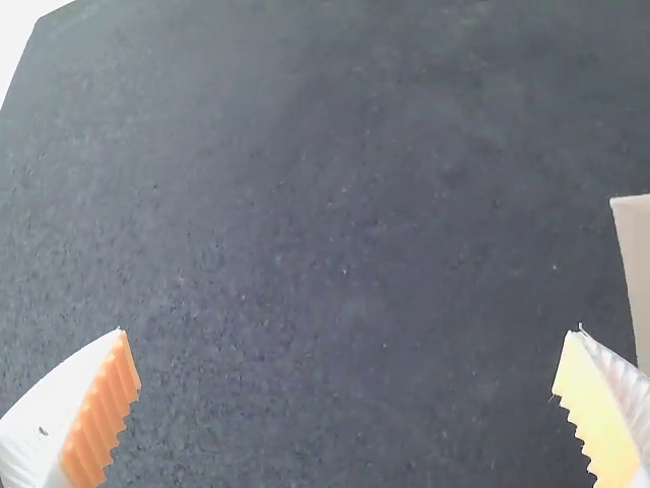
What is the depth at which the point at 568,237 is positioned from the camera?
0.302m

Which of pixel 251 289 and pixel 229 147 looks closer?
pixel 251 289

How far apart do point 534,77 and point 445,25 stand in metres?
0.088

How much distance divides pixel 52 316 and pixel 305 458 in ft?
0.637

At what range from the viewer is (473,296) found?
293 millimetres

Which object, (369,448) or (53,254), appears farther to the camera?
(53,254)

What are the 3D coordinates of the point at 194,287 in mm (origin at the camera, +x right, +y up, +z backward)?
(-91, -19, -317)

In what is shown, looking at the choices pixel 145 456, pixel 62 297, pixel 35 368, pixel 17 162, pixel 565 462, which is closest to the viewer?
pixel 565 462

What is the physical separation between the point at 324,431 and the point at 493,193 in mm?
167

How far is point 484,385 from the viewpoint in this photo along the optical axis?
26.8 cm

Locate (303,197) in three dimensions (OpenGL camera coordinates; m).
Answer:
(-0.028, 0.034, -0.338)

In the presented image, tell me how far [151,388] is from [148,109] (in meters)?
0.226

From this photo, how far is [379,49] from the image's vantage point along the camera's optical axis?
1.312 feet

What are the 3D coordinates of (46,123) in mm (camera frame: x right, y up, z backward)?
(-274, 118, -422)

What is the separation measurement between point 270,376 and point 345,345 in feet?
0.140

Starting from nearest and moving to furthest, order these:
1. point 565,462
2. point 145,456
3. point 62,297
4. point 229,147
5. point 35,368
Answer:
1. point 565,462
2. point 145,456
3. point 35,368
4. point 62,297
5. point 229,147

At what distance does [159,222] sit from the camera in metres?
0.344

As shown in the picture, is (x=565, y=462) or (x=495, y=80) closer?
(x=565, y=462)

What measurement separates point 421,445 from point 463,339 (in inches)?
2.36

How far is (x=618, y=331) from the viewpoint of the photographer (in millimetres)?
270

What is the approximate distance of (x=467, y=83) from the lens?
1.217 ft

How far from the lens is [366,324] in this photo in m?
0.293

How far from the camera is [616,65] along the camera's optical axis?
0.368 meters
